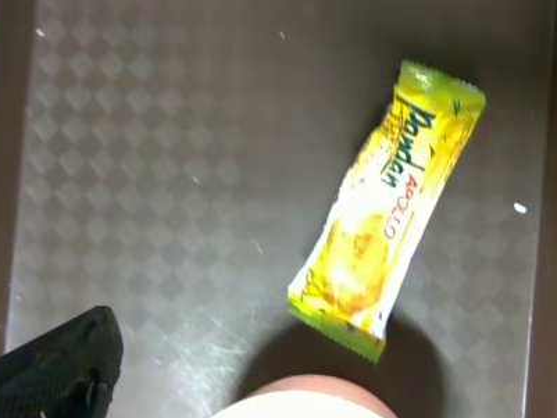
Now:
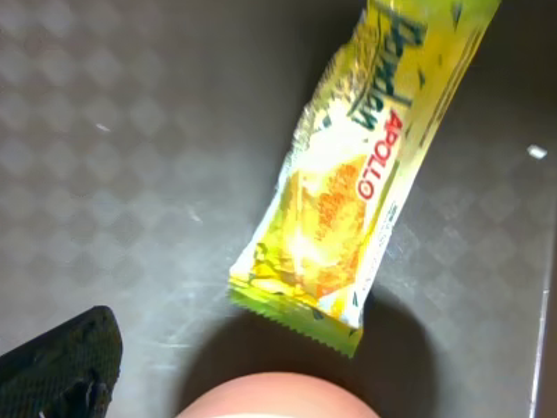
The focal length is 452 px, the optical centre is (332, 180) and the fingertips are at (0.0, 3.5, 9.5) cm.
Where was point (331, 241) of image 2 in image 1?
[362, 271]
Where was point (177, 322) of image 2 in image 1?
[240, 333]
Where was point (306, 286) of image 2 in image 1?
[342, 306]
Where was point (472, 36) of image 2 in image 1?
[468, 123]
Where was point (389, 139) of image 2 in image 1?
[407, 195]
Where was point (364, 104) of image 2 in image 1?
[390, 169]
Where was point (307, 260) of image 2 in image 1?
[343, 285]
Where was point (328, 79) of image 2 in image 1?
[365, 150]
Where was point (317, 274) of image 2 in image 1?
[350, 296]
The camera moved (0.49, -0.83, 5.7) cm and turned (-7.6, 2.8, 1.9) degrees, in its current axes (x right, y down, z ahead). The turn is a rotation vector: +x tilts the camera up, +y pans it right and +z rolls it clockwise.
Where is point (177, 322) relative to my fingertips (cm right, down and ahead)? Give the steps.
Match in image 1: (240, 333)
Lens distortion: small
Without the rotation = (240, 333) rotated by (7.6, -2.8, -1.9) degrees = (224, 273)
Parallax in y = 273 − 322 = -49 px
Pixels from centre = 273 − 180 = 93 px
Depth = (focal length × move down − pixels from centre × move ahead) / parallax = (452 × (-0.83) − 93 × 5.7) / (-49) = (-375.16 − 530.1) / (-49) = -905.26 / (-49) = 18.5 cm
Right of the camera = (x − centre x) × depth / focal length = (177 − 332) × 18.5 / 452 = -6.3 cm
Down from the camera = (y − centre y) × depth / focal length = (322 − 180) × 18.5 / 452 = 5.8 cm
From the fingertips = (right, down, depth) − fingertips = (-6.3, 5.8, 18.5) − (0.0, 3.5, 9.5) = (-6.3, 2.3, 9.0) cm
Between the fingers? no
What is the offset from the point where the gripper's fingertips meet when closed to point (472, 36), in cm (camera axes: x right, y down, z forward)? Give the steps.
Match in image 1: (468, 123)
Lens distortion: small
Without the rotation = (468, 123) rotated by (7.6, -2.8, -1.9) degrees = (444, 58)
Parallax in x = 444 − 472 = -28 px
Pixels from centre = 444 − 332 = 112 px
Depth = (focal length × move right − pixels from centre × move ahead) / parallax = (452 × 0.49 − 112 × 5.7) / (-28) = (221.48 − 638.4) / (-28) = -416.92 / (-28) = 14.9 cm
Right of the camera = (x − centre x) × depth / focal length = (472 − 332) × 14.9 / 452 = 4.6 cm
Down from the camera = (y − centre y) × depth / focal length = (36 − 180) × 14.9 / 452 = -4.7 cm
From the fingertips = (right, down, depth) − fingertips = (4.6, -4.7, 14.9) − (0.0, 3.5, 9.5) = (4.6, -8.2, 5.4) cm
Between the fingers? no
